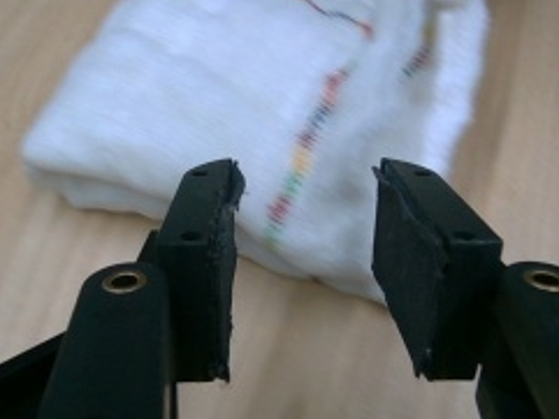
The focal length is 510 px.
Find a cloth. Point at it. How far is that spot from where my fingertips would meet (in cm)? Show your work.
Where the fingertips would meet: at (296, 193), depth: about 10.8 cm
Cloth: at (300, 70), depth: about 17.7 cm
Ahead = object depth - fingertip depth = 17.7 - 10.8 = 6.9 cm
Right of the fingertips: about 0.5 cm
Down from the fingertips: about -4.6 cm
Straight-line distance = sqrt(ahead^2 + right^2 + down^2) = sqrt(6.9^2 + 0.5^2 + (-4.6)^2) = 8.3 cm
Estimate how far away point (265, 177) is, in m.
0.155
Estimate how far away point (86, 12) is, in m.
0.241
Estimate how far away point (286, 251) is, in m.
0.152
